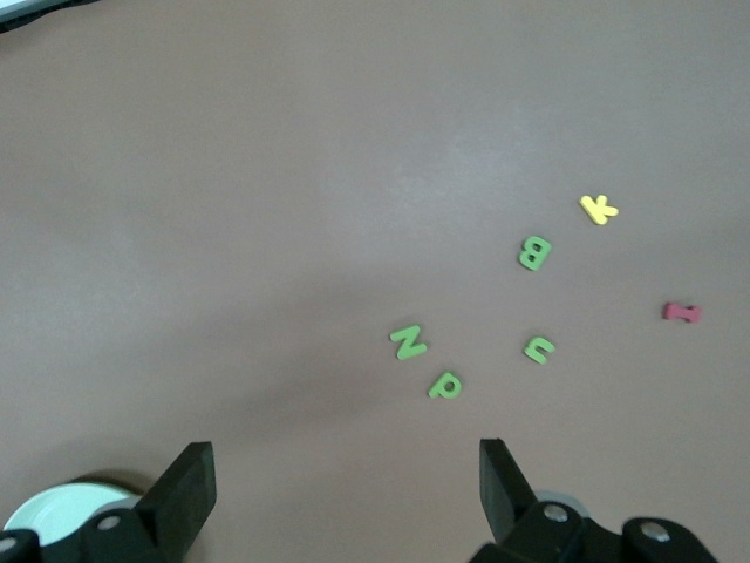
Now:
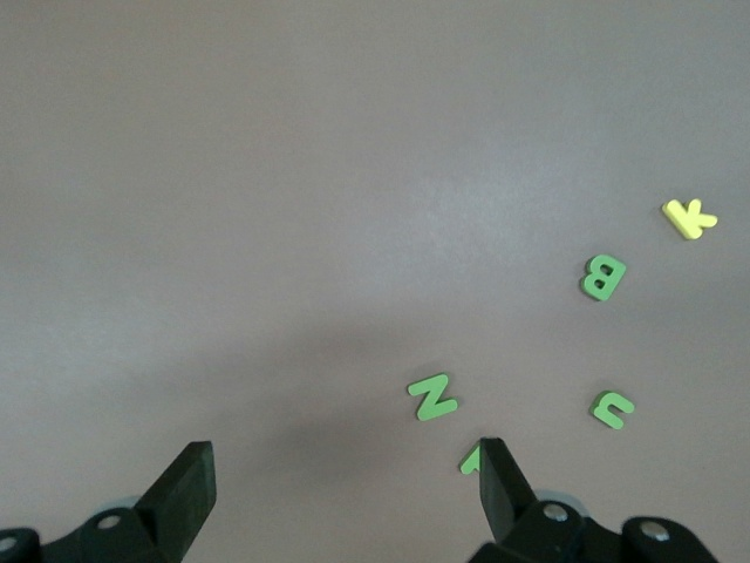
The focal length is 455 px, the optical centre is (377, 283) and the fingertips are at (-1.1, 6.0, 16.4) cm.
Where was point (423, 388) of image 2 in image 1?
[402, 335]
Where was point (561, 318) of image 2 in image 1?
[504, 283]
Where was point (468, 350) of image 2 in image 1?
[434, 306]
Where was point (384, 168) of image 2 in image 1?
[371, 168]
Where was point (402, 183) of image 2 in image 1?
[385, 180]
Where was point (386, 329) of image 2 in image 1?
[373, 291]
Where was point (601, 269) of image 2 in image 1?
[533, 246]
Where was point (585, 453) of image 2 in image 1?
[519, 381]
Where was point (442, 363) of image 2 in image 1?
[415, 316]
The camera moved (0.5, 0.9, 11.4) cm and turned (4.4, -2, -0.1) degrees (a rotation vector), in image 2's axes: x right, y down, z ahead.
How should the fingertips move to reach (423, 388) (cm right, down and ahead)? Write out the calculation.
Same point in image 1: (402, 335)
Lens distortion: small
Corrected for the turn = (402, 335) rotated by (-4.4, 2, 0.1) degrees = (418, 371)
Shift in y = 371 - 388 = -17 px
Pixels from centre = 371 - 283 = 88 px
Depth = (focal length × move down - pixels from centre × move ahead) / shift = (455 × 0.9 - 88 × 11.4) / (-17) = (409.5 - 1003.2) / (-17) = -593.7 / (-17) = 34.9 cm
Right of the camera = (x - centre x) × depth / focal length = (423 - 377) × 34.9 / 455 = 3.5 cm
Down from the camera = (y - centre y) × depth / focal length = (388 - 283) × 34.9 / 455 = 8.1 cm
Offset = (right, down, depth) - fingertips = (3.5, 8.1, 34.9) - (-1.1, 6.0, 16.4) = (4.6, 2.1, 18.5) cm
Would closing now pinch that exact spot? no
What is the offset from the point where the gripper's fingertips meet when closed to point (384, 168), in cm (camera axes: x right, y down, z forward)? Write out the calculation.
Same point in image 1: (371, 168)
Lens distortion: small
Corrected for the turn = (371, 168) rotated by (-4.4, 2, 0.1) degrees = (387, 205)
Shift in y = 205 - 168 = 37 px
Pixels from centre = 205 - 283 = -78 px
Depth = (focal length × move down - pixels from centre × move ahead) / shift = (455 × 0.9 - (-78) × 11.4) / 37 = (409.5 - (-889.2)) / 37 = 1298.7 / 37 = 35.1 cm
Right of the camera = (x - centre x) × depth / focal length = (384 - 377) × 35.1 / 455 = 0.5 cm
Down from the camera = (y - centre y) × depth / focal length = (168 - 283) × 35.1 / 455 = -8.9 cm
Offset = (right, down, depth) - fingertips = (0.5, -8.9, 35.1) - (-1.1, 6.0, 16.4) = (1.6, -14.9, 18.7) cm
Would closing now pinch that exact spot? no
